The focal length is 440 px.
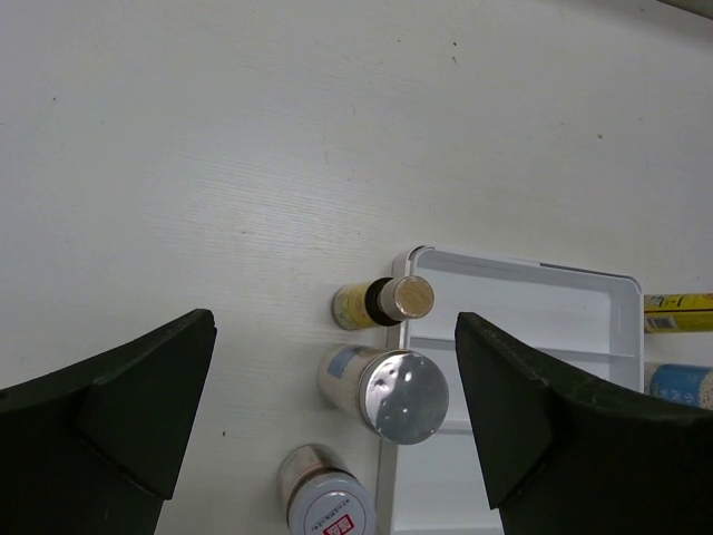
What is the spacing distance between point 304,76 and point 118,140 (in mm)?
188

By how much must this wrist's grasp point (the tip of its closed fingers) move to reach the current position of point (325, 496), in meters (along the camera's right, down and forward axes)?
(-0.010, 0.140, 0.154)

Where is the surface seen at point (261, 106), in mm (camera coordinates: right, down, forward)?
(-85, -161, 426)

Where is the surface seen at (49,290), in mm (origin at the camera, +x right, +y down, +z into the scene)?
(-248, 15, 359)

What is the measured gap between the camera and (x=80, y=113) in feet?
1.256

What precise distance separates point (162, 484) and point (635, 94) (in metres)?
0.670

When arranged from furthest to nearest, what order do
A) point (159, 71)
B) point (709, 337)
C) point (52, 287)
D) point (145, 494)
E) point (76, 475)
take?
point (709, 337)
point (159, 71)
point (52, 287)
point (145, 494)
point (76, 475)

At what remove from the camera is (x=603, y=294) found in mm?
495

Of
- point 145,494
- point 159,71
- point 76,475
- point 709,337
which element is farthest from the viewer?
point 709,337

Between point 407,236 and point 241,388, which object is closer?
point 241,388

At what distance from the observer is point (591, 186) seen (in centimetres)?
51.7

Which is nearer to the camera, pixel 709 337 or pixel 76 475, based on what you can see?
pixel 76 475

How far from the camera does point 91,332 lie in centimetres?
36.4

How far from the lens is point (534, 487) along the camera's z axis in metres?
0.085

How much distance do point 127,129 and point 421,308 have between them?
1.016 feet

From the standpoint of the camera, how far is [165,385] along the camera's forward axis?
0.114 m

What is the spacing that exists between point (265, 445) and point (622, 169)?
0.517 m

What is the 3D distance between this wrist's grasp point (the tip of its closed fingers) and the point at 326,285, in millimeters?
271

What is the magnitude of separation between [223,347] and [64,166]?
8.18 inches

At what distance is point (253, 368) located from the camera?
394mm

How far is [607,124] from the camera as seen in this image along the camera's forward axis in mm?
536

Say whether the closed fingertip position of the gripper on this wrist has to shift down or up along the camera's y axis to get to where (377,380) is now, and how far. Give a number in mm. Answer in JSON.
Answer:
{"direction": "down", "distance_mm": 50}

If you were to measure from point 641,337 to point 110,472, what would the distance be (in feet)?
1.687

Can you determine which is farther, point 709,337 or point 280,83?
point 709,337

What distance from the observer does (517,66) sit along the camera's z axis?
512mm

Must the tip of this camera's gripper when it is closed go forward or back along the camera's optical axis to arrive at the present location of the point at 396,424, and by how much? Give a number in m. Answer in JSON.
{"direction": "forward", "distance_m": 0.118}

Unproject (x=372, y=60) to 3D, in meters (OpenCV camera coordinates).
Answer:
(0.026, -0.225, 0.464)
